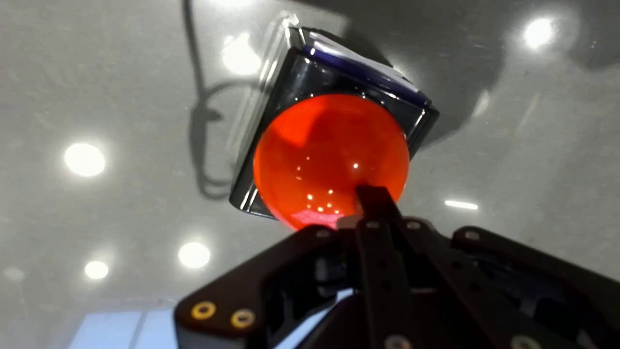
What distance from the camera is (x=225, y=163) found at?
0.988ft

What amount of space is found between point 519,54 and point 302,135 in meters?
0.20

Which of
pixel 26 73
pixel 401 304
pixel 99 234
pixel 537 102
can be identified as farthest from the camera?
pixel 99 234

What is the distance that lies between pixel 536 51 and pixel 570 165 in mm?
122

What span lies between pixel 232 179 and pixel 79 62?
139mm

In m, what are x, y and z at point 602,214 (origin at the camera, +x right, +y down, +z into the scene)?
(0.295, 0.039, 0.360)

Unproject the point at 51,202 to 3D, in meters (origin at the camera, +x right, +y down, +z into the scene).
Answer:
(-0.226, 0.023, 0.308)

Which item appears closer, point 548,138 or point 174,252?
point 548,138

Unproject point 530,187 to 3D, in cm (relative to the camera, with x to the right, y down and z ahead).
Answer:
(20.7, 1.1, 33.7)

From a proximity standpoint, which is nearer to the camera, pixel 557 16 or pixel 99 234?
pixel 557 16

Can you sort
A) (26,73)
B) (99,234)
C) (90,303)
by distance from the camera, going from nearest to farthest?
(26,73) < (99,234) < (90,303)

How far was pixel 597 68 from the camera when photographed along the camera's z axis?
28.0cm

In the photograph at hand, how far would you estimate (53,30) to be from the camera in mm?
239

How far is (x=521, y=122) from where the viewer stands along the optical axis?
0.30 metres

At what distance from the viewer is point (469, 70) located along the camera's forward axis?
0.898 feet

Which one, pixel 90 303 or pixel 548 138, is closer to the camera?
pixel 548 138

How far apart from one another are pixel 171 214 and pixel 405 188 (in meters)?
0.22

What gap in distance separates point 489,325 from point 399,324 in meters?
0.02

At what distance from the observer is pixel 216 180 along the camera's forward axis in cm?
30.9

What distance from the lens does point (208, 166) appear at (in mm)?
301

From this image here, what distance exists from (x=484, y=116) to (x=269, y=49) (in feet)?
0.60

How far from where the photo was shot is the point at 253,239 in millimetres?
347

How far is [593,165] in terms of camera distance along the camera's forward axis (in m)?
0.33
